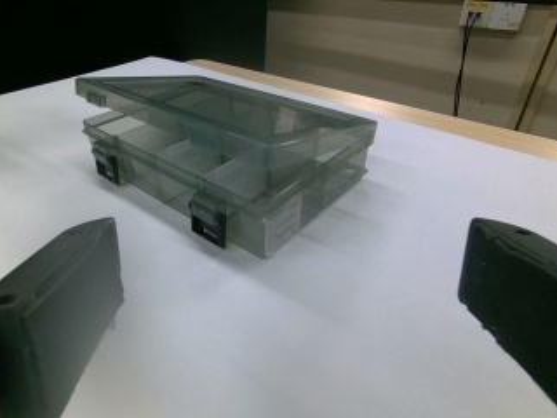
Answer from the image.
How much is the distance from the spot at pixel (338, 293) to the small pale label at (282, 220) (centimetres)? Looks like 5cm.
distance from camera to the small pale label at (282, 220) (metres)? The camera is 0.22m from the small pale label at (282, 220).
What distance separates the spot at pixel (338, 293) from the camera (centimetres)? About 21cm.
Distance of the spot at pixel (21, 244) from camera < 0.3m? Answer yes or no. yes
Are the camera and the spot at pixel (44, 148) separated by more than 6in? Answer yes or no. yes
